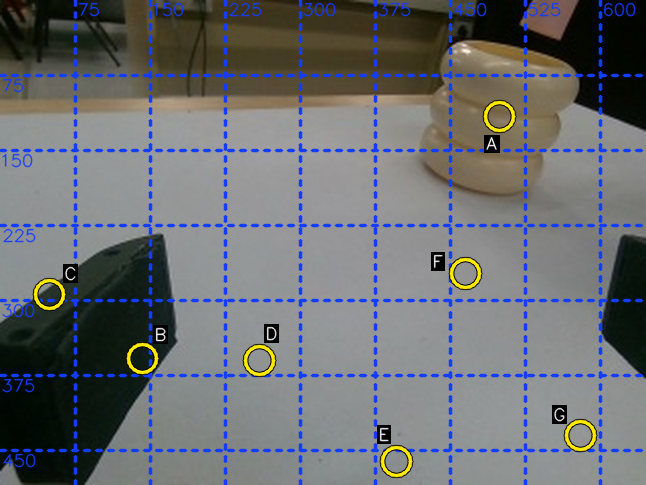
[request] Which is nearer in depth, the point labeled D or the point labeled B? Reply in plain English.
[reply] The point labeled B is in front.
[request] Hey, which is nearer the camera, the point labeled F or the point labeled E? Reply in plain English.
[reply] It looks like the point labeled E is nearer.
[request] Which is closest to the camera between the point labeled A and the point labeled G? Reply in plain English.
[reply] That's the point labeled G.
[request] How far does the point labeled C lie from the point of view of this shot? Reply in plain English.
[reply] About 6.8 centimetres from the camera.
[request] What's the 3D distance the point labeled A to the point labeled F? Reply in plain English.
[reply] Roughly 13.3 centimetres in a straight line.
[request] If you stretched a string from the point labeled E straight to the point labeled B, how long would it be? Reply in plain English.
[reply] Just about 11.0 centimetres.
